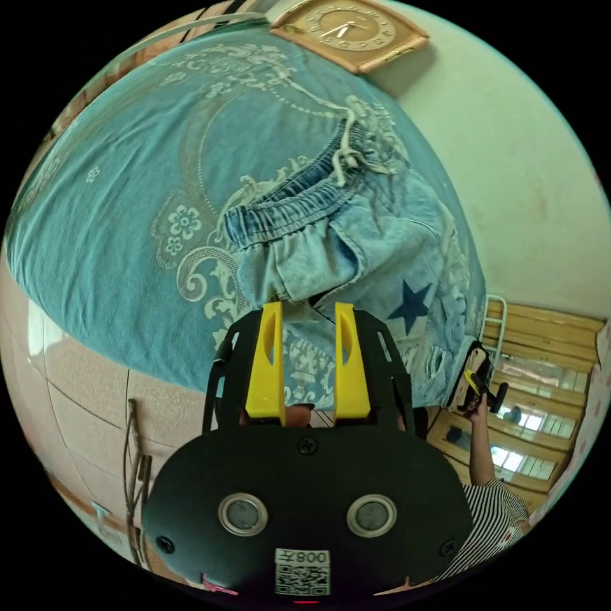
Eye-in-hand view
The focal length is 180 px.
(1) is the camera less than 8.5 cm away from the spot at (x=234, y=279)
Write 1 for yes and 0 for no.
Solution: 0
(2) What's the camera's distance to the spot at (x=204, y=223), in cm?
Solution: Around 18.3 cm.
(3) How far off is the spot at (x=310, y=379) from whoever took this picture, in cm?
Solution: It's roughly 28.7 cm from the lens.
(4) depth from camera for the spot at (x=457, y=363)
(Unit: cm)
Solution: It's about 80.9 cm away.
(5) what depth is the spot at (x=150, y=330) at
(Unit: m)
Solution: Somewhere near 0.163 m.
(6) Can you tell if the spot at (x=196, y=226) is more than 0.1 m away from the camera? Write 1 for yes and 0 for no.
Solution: 1
